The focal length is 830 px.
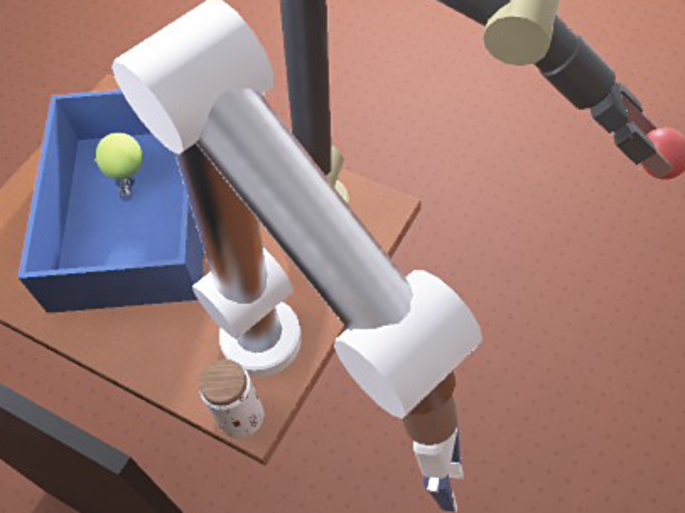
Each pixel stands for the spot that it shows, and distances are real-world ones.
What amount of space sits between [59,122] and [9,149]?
1375 mm

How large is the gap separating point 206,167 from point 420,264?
1.623m

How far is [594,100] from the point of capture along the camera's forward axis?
3.357ft

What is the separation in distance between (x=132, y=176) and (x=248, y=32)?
85.5cm

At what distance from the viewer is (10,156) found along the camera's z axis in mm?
2748

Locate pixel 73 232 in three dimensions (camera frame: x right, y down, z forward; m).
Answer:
(-0.478, -0.044, 1.499)

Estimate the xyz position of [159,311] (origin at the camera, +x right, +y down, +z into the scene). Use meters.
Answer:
(-0.305, 0.091, 1.404)

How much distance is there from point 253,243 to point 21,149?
6.555 feet

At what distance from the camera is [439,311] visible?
2.524 feet

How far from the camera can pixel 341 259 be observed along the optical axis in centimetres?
75.4

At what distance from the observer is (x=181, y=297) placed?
139.9cm

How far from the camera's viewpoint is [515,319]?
7.523ft

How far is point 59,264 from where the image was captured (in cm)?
146.6

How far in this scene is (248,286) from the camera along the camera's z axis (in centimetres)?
111.6
